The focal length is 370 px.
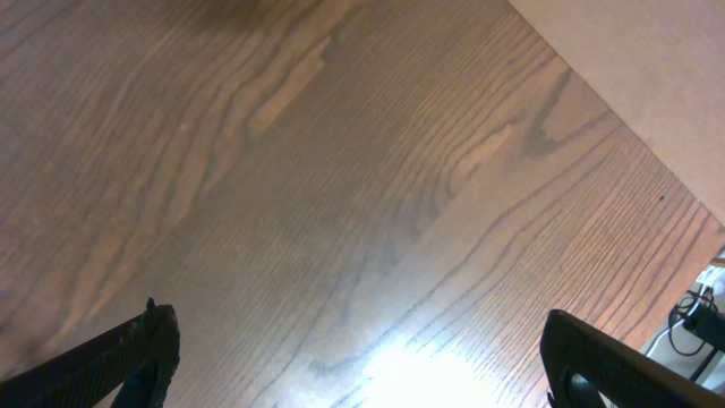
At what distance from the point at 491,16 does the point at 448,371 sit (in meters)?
0.363

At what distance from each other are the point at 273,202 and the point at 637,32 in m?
0.414

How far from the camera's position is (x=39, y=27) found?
318mm

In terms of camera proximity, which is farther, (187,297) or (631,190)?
(631,190)

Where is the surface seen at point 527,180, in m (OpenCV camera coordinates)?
(0.174, -0.022, 0.378)

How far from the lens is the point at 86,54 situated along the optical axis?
323 millimetres

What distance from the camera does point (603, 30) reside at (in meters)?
0.380

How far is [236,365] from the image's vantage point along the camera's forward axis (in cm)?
34.7

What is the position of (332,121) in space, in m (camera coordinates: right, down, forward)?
(-0.026, -0.077, 0.352)

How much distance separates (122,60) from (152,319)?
0.331m

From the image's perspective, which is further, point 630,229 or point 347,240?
point 630,229

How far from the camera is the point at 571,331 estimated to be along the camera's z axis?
0.084 metres

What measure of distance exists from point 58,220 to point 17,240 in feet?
0.123

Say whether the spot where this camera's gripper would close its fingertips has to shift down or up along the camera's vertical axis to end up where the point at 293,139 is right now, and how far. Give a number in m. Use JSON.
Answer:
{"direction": "up", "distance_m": 0.094}

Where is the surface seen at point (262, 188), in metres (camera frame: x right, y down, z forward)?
(-0.091, -0.013, 0.346)

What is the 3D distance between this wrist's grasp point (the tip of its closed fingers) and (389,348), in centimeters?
29.3

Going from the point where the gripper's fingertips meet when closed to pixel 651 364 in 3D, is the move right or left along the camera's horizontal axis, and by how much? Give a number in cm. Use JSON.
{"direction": "right", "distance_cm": 5.3}

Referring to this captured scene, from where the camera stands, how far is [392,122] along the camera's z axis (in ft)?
1.180

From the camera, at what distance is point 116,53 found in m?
0.326

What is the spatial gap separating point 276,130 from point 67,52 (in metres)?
0.193

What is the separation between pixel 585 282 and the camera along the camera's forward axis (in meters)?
0.390

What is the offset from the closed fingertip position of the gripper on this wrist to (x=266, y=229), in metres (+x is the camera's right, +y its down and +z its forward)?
(-0.087, -0.009, 0.252)

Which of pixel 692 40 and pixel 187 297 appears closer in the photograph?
pixel 187 297

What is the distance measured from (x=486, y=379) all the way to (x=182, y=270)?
0.321 m

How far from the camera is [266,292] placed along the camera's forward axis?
1.144ft
